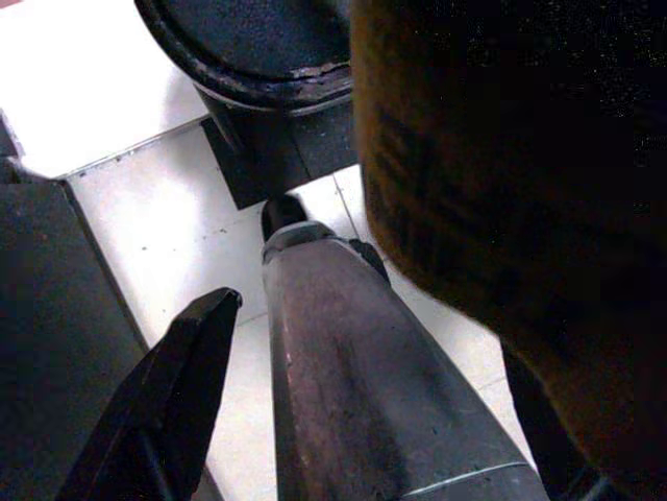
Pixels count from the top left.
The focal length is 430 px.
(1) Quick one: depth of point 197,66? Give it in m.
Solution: 0.259 metres
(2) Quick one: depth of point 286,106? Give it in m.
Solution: 0.268 metres
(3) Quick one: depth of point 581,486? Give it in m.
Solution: 0.068 metres
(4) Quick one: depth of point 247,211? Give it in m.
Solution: 0.609 metres
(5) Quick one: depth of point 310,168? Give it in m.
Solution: 0.602 metres
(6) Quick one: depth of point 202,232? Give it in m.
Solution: 0.610 metres
